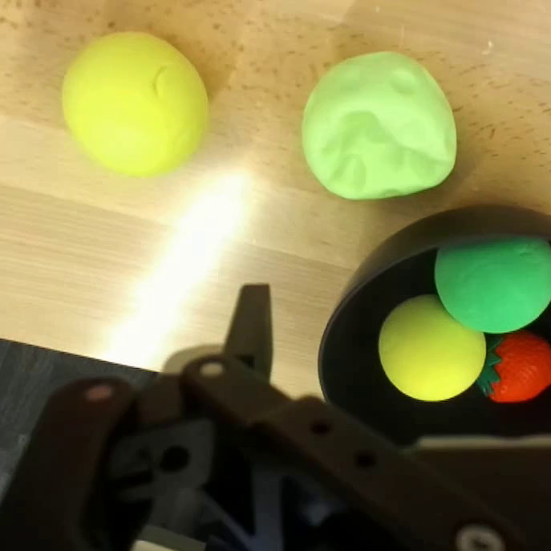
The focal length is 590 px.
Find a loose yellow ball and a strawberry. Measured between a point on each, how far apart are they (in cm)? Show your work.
Loose yellow ball: pixel (135, 104), depth ≈ 23.4 cm
Strawberry: pixel (524, 367), depth ≈ 32.2 cm
Gap in the image plane ≈ 21.7 cm
Depth gap = 32.2 - 23.4 = 8.8 cm
Distance = √(gap in the image plane² + depth gap²) = √(21.7² + 8.8²) = 23.4 cm
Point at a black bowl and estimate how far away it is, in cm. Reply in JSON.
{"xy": [352, 357], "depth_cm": 32.4}
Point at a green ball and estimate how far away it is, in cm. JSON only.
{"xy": [496, 285], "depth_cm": 26.4}
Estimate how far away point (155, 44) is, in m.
0.239
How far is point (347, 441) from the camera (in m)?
0.085
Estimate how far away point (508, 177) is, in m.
0.293
